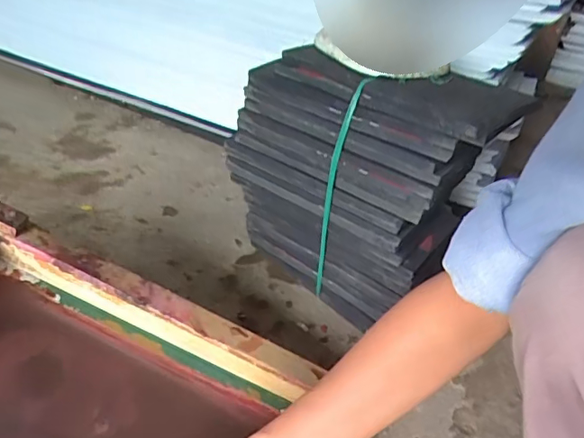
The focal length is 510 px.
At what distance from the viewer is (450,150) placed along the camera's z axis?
55.8cm

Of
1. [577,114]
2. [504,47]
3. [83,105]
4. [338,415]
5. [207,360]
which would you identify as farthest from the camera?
[83,105]

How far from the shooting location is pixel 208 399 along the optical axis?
0.548 metres

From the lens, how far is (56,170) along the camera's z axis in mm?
991

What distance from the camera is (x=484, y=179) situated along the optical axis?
954 millimetres

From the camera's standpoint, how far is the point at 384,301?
0.689 meters

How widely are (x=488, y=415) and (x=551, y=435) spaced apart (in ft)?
1.246

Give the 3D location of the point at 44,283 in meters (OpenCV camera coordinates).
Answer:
(-0.265, 0.069, 0.546)

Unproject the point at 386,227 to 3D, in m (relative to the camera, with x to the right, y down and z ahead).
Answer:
(0.115, 0.010, 0.624)

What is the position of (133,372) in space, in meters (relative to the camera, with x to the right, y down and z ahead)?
(-0.164, 0.159, 0.529)

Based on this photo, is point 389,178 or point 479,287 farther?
point 389,178

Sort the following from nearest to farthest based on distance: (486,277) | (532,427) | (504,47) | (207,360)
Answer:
(532,427), (486,277), (207,360), (504,47)

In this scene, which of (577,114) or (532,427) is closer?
(577,114)

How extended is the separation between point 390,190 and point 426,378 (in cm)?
27.4

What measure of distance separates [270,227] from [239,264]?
104 mm

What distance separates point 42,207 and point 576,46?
5.911 feet

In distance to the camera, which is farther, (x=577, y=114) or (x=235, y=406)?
(x=235, y=406)

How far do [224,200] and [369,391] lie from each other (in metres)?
0.656

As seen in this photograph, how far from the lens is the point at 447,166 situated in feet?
1.876

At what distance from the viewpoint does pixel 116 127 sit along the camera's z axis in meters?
1.177

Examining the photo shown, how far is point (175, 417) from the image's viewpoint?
526mm

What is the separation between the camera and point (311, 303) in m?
0.765

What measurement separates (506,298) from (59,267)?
438 mm
